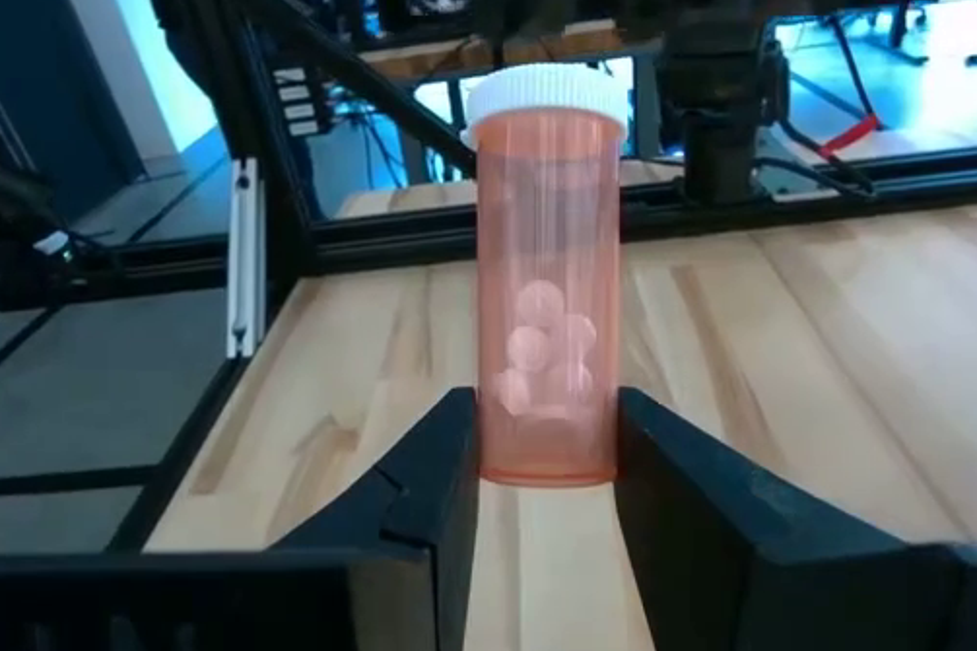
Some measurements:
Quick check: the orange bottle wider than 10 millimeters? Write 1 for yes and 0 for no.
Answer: 1
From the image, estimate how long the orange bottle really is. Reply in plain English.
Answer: 55 millimeters or so.
